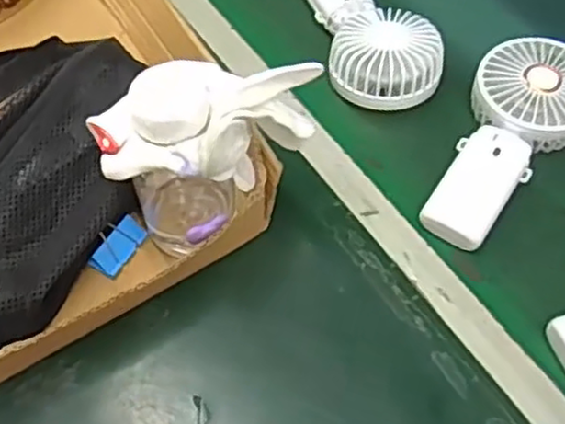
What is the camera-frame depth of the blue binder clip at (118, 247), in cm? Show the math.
Edge pixels: (139, 221), (99, 272)
Real span across the line of sight ≈ 4.5 cm
Span in the image = √((139 - 99)² + (272 - 221)²) = 65 px
Focal length ≈ 690 px
Depth = focal length × real span / span in the image = 690 × 4.5 / 65 = 47.8 cm
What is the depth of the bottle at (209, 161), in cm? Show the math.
Edge pixels: (145, 224), (323, 67)
Real span across the line of sight ≈ 15.1 cm
Span in the image = √((323 - 145)² + (224 - 67)²) = 237 px
Depth = focal length × real span / span in the image = 690 × 15.1 / 237 = 44.0 cm
